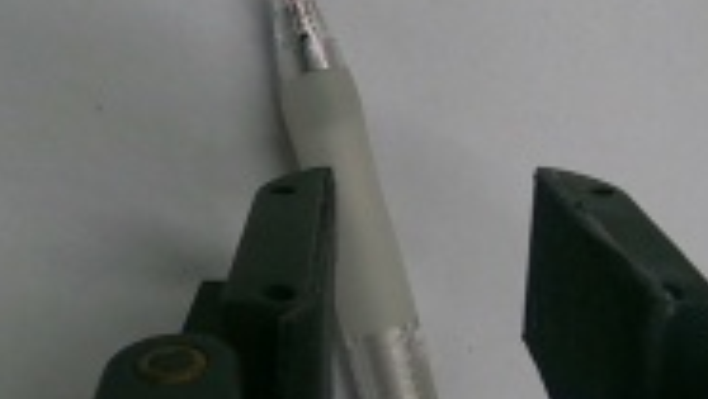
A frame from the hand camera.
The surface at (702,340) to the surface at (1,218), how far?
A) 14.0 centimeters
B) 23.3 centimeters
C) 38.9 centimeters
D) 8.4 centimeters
D
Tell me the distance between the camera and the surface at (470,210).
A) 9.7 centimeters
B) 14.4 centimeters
B
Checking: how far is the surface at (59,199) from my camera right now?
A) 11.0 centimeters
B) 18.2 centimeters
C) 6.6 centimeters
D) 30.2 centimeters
A
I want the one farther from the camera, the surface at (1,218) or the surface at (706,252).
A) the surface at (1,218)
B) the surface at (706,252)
B
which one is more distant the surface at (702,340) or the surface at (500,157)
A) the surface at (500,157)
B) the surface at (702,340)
A
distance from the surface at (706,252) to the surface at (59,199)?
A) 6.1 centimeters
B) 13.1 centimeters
B
